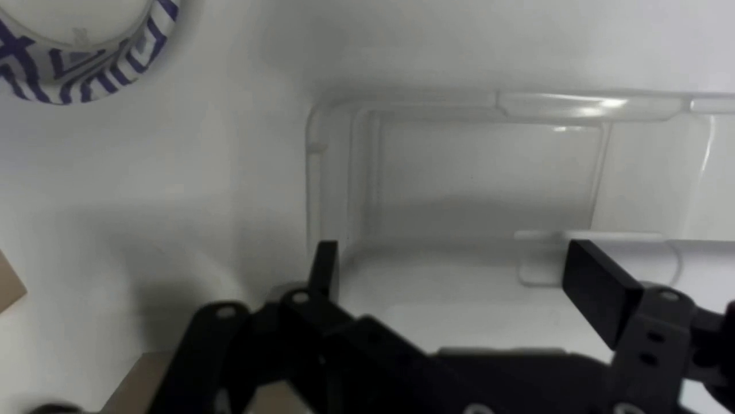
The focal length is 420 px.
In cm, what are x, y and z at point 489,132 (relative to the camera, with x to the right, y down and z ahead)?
(7.3, -4.7, 26.1)

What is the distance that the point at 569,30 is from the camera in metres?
0.238

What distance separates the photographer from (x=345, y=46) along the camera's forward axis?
239 mm

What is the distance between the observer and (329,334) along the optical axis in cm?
9.3

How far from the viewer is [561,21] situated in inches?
9.29

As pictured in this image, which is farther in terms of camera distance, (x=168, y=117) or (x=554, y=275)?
(x=168, y=117)

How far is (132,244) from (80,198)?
0.042 metres

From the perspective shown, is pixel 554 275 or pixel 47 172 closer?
pixel 554 275

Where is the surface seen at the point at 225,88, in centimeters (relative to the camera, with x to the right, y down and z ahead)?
(-8.5, -7.0, 24.6)

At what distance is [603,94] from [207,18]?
0.232 meters

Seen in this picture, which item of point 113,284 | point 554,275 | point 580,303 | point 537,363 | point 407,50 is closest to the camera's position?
point 537,363

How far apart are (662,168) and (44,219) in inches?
15.91

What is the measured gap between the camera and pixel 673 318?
105mm

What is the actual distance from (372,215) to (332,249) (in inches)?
5.39

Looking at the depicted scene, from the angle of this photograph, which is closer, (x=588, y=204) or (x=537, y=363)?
(x=537, y=363)

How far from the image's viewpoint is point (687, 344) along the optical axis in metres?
0.090

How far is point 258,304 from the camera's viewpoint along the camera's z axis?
30.5 cm

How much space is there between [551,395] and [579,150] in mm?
220

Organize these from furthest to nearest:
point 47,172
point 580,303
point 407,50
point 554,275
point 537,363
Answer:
1. point 47,172
2. point 407,50
3. point 554,275
4. point 580,303
5. point 537,363

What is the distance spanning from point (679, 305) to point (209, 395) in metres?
0.117

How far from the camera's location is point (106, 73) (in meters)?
0.208

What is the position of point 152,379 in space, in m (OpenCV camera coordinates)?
(-0.151, 0.118, 0.290)

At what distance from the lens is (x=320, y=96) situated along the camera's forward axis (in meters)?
0.249
